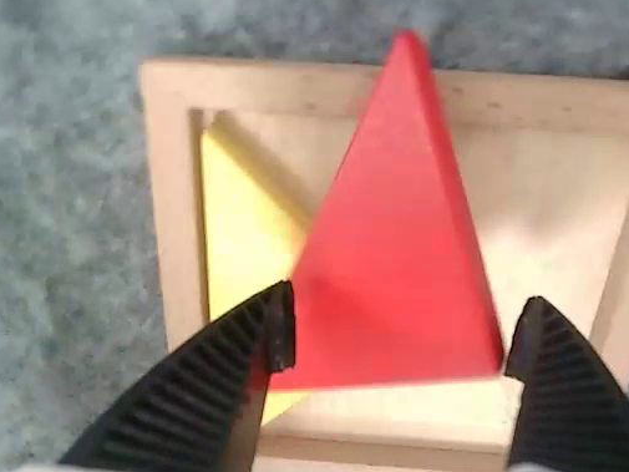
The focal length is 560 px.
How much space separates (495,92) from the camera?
11.3 centimetres

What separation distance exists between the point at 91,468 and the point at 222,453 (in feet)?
0.06

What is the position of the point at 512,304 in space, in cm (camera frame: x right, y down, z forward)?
(5.1, 1.8, 14.4)

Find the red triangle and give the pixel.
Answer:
(395, 227)

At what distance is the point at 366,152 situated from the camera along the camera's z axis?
0.11m

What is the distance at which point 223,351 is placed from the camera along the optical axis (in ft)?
0.33

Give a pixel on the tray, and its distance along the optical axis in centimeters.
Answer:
(171, 227), 13.5 centimeters

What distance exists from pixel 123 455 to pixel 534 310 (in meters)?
0.08

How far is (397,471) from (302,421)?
31mm

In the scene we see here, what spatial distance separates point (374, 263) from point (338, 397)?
2.52 inches

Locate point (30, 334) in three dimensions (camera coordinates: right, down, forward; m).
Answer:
(-0.079, 0.027, 0.164)

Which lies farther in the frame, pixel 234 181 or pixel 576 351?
pixel 234 181

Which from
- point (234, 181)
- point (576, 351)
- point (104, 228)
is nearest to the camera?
point (576, 351)

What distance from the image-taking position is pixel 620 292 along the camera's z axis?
0.13 metres

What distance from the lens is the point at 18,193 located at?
5.68 inches

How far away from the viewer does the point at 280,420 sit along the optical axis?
0.17m

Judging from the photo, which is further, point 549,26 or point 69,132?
point 69,132

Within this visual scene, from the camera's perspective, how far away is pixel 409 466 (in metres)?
0.16

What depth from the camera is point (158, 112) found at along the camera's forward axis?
12.2 cm
